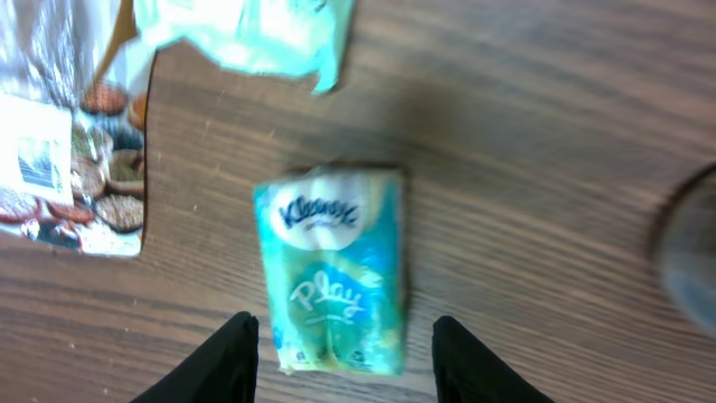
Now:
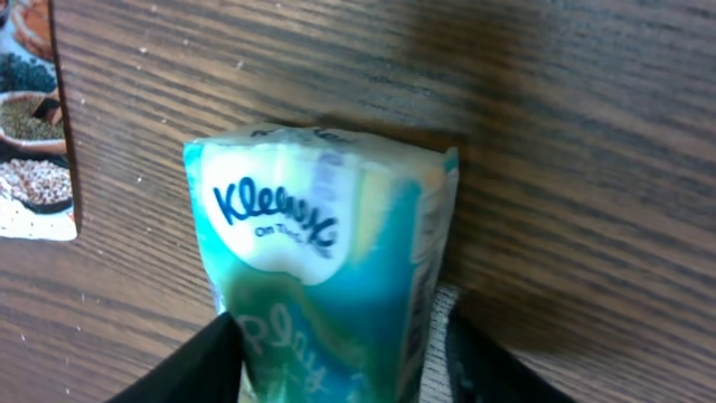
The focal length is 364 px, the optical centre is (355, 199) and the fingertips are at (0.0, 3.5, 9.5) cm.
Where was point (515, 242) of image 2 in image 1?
[438, 232]
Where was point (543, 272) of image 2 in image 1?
[456, 249]
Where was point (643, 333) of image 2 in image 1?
[518, 281]
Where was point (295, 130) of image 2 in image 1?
[322, 166]
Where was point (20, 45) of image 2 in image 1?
[129, 122]
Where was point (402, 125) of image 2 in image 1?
[371, 162]
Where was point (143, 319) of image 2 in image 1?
[185, 314]
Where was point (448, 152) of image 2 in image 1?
[399, 168]
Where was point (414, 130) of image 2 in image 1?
[378, 163]
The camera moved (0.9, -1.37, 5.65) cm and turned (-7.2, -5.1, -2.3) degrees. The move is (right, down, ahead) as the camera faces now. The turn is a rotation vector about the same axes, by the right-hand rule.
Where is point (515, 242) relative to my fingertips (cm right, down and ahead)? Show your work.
Same point in image 1: (438, 232)
Lens distortion: small
With the camera's turn undone = (438, 232) rotated by (7.2, 5.1, 2.3) degrees = (472, 190)
Disparity in y = 190 - 242 = -52 px
Pixels from centre = 190 - 199 = -9 px
Depth = (focal length * move down - pixels from centre * move ahead) / disparity = (364 * (-1.37) - (-9) * 5.65) / (-52) = (-498.68 - (-50.85)) / (-52) = -447.83 / (-52) = 8.6 cm
Right of the camera = (x - centre x) * depth / focal length = (515 - 355) * 8.6 / 364 = 3.8 cm
Down from the camera = (y - centre y) * depth / focal length = (242 - 199) * 8.6 / 364 = 1.0 cm
From the fingertips = (right, down, depth) - fingertips = (3.8, 1.0, 8.6) - (0.0, 3.5, 9.5) = (3.8, -2.5, -0.9) cm
Would closing now pinch that exact spot? no
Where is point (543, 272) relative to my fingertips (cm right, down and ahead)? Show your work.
Same point in image 1: (456, 249)
Lens distortion: small
With the camera's turn undone = (456, 249) rotated by (7.2, 5.1, 2.3) degrees = (489, 208)
Disparity in y = 208 - 272 = -64 px
Pixels from centre = 208 - 199 = 9 px
Depth = (focal length * move down - pixels from centre * move ahead) / disparity = (364 * (-1.37) - 9 * 5.65) / (-64) = (-498.68 - 50.85) / (-64) = -549.53 / (-64) = 8.6 cm
Right of the camera = (x - centre x) * depth / focal length = (543 - 355) * 8.6 / 364 = 4.4 cm
Down from the camera = (y - centre y) * depth / focal length = (272 - 199) * 8.6 / 364 = 1.7 cm
From the fingertips = (right, down, depth) - fingertips = (4.4, 1.7, 8.6) - (0.0, 3.5, 9.5) = (4.4, -1.8, -0.9) cm
Would closing now pinch that exact spot? no
